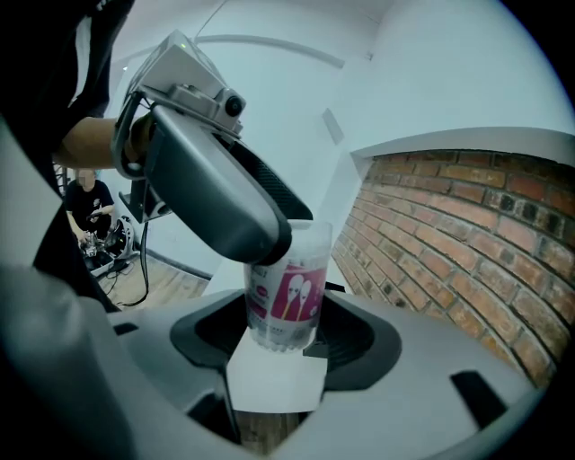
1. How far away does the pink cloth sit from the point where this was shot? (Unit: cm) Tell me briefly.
I don't see a pink cloth.
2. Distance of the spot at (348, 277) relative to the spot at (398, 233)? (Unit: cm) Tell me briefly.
Around 34.0 centimetres.
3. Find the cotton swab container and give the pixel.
(289, 290)
